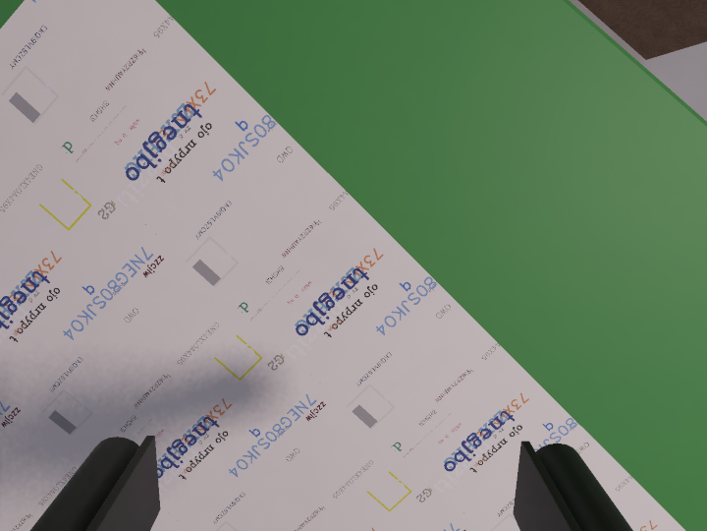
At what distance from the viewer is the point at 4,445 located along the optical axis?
0.175 metres

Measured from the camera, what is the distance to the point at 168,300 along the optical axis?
0.550 feet

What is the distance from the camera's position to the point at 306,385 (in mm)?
175

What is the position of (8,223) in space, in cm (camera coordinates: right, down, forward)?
(-10.3, -1.2, 16.1)

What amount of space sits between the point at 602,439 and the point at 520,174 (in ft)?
0.310

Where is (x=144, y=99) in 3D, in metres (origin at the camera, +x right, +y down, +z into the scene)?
(-0.060, -0.048, 0.156)

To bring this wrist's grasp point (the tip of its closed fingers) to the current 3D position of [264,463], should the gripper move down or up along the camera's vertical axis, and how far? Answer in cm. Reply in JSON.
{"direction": "down", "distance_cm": 2.6}

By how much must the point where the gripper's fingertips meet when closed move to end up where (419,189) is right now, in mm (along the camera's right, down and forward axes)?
(23, -63, 61)

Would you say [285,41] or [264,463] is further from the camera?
[264,463]

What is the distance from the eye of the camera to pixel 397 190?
164 mm

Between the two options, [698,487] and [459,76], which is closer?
[459,76]

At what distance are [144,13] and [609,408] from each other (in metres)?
0.189

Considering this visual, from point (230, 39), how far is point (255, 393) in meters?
0.108

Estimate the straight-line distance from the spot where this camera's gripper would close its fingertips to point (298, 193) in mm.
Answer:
87

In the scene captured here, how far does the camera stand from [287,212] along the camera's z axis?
164 mm

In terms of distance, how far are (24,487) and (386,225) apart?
147mm

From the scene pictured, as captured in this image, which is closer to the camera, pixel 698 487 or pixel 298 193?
pixel 298 193

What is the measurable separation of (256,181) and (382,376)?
73 millimetres

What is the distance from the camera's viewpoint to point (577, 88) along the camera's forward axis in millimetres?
160

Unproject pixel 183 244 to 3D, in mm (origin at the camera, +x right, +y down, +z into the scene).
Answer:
(-52, -6, 164)

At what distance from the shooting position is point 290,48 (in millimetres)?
155

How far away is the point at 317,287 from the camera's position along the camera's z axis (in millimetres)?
169

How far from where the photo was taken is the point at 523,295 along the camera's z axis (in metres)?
0.172

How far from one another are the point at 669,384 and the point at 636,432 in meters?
0.019
